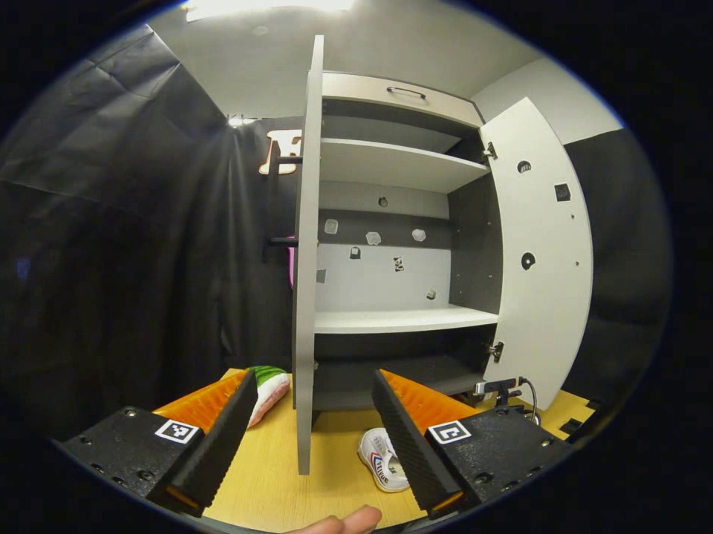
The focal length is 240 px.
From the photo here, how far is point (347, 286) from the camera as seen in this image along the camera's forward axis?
26.07 inches

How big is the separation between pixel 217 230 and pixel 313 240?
0.823m

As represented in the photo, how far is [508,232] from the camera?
1.597ft

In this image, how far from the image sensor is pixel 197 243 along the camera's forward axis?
71.6 centimetres

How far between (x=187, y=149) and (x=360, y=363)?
1025 mm

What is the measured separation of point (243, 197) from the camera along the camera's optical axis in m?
0.861

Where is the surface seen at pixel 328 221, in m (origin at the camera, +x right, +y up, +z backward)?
(-0.075, 0.144, -0.645)

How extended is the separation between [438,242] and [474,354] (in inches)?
15.89

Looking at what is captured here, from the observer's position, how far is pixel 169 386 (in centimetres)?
47.4

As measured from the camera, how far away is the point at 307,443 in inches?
6.83

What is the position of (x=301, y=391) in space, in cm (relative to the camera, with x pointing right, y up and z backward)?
(-4.2, -11.9, -17.0)

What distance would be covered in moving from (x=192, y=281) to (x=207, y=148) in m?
0.609

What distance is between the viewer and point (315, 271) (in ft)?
0.568

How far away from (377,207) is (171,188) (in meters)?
0.640

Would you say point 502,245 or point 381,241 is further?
point 381,241

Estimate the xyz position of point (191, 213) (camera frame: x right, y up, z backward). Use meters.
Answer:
(-0.556, 0.215, -0.650)

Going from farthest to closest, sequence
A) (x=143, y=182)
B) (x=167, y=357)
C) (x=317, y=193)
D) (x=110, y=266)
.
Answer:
(x=167, y=357) → (x=143, y=182) → (x=110, y=266) → (x=317, y=193)

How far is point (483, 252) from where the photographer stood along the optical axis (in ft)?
1.911

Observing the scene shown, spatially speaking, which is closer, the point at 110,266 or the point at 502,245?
the point at 110,266

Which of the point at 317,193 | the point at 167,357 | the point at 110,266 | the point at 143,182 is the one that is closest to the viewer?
the point at 317,193

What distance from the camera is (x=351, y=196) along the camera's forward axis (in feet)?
2.163

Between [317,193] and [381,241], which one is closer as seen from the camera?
[317,193]

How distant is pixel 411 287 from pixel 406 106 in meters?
0.585
